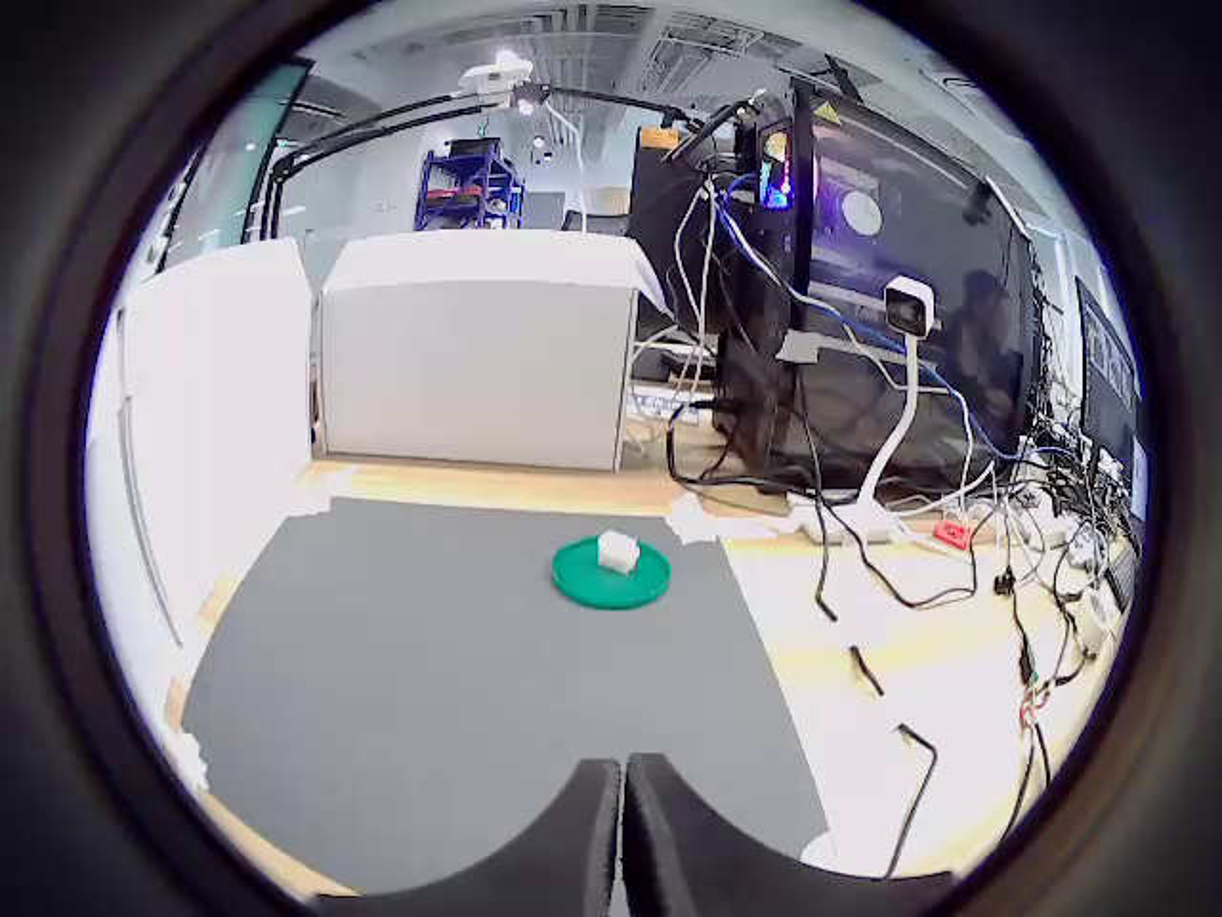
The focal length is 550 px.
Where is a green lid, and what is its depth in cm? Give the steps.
Location: (596, 587)
Edge pixels: (554, 573), (669, 573)
Size in the image = 669 − 554 = 115 px
Real size ≈ 8.3 cm
Distance = focal length × real size ÷ size in the image = 550 × 8.3 ÷ 115 = 39.7 cm
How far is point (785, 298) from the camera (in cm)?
46.7
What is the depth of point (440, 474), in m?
0.519
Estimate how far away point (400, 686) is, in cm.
26.0
